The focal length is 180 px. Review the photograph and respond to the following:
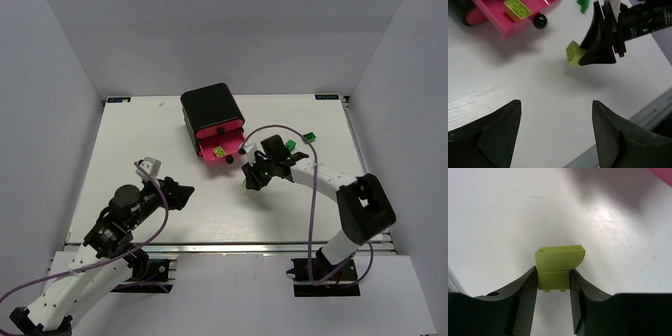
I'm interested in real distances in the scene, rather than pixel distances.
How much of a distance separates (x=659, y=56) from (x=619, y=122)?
674 millimetres

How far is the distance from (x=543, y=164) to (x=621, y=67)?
1.188 feet

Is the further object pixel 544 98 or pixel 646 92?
pixel 646 92

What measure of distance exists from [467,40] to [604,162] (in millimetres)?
367

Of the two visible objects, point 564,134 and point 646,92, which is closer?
point 564,134

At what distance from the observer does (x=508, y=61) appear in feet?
1.274

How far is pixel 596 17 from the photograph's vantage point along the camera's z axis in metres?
0.340

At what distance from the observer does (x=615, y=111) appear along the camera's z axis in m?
0.467

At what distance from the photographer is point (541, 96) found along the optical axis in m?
0.392

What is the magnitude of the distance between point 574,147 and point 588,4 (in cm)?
42.4

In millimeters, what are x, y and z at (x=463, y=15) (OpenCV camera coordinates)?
(-178, -127, 326)

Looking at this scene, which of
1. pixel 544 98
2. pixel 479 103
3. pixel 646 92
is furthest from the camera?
pixel 646 92

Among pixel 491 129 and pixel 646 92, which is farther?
pixel 646 92

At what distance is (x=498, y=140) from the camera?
99mm

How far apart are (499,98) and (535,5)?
216 millimetres

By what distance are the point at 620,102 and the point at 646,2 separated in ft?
0.874

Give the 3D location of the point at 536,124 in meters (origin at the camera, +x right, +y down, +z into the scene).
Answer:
(-0.048, 0.083, 0.363)

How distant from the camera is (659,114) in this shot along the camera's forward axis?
0.541 m

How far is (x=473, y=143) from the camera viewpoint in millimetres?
72

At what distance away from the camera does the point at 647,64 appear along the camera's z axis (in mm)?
610

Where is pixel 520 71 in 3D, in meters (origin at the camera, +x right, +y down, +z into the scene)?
(-0.088, -0.028, 0.392)

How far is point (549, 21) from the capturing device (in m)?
0.485

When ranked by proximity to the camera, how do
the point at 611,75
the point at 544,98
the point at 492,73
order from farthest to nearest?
1. the point at 611,75
2. the point at 544,98
3. the point at 492,73
